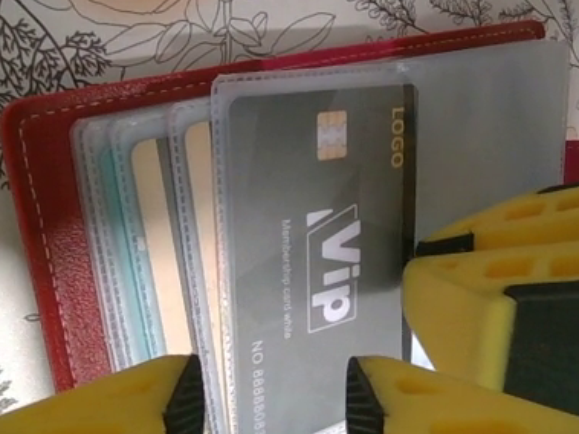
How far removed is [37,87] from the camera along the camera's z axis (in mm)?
111

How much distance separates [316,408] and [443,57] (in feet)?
0.315

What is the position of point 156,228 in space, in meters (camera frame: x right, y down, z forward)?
(-0.027, 0.002, 0.121)

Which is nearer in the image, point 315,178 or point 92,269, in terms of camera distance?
point 92,269

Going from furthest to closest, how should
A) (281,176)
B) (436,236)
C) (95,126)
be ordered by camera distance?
(436,236) → (281,176) → (95,126)

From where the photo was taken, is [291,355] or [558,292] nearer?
[558,292]

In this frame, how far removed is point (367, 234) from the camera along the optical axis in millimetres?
150

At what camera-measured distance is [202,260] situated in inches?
5.07

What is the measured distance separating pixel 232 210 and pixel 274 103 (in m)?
0.025

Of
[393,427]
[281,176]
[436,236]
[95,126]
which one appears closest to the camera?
[393,427]

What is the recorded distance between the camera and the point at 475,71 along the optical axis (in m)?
0.161

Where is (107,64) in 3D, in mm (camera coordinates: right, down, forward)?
(-37, -31, 118)

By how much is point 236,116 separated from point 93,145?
1.18 inches

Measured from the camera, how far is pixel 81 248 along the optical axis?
0.114 metres

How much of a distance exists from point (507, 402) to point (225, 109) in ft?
0.249

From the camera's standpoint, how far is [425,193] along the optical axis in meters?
0.159

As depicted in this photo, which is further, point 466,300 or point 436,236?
point 436,236

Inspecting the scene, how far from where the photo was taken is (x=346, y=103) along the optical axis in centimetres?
13.7

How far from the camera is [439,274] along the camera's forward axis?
0.446 feet

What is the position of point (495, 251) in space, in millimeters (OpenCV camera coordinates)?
(46, 7, 137)

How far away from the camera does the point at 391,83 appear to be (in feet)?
0.471

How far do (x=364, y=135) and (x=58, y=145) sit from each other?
7.0 cm
